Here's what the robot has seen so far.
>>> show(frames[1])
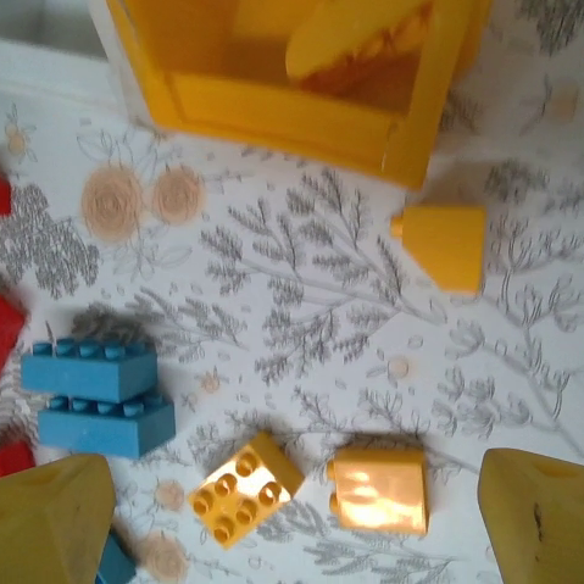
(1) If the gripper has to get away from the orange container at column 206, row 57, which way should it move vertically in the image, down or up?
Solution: down
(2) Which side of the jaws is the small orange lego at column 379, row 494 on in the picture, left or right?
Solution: right
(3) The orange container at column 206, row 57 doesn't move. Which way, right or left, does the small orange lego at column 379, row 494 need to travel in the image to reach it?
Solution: left
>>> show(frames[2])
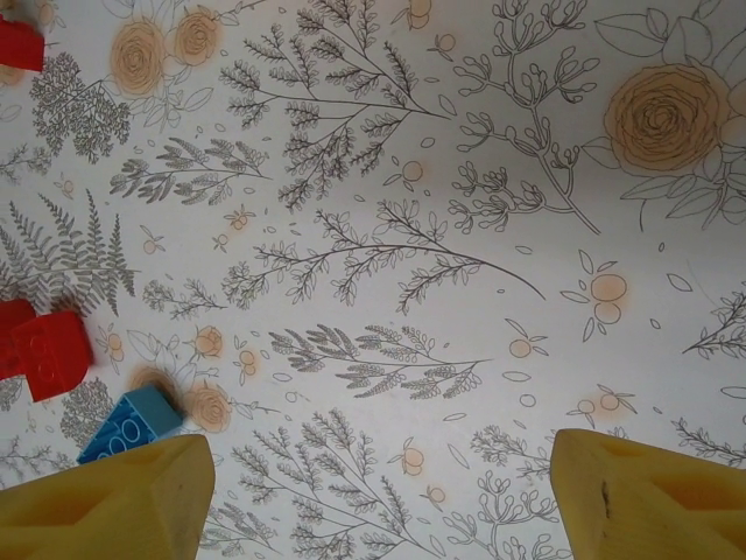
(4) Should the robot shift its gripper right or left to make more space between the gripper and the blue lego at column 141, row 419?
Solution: right
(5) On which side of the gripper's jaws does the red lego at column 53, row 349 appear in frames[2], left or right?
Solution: left
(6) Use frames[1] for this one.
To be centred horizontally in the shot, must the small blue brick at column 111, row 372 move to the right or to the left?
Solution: right
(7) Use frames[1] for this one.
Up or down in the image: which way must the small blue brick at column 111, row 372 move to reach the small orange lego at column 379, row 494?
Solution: down
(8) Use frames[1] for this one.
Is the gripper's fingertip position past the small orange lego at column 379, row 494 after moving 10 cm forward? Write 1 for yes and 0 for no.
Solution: 1
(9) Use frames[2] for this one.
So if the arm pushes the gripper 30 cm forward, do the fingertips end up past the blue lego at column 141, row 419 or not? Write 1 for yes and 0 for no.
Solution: 1
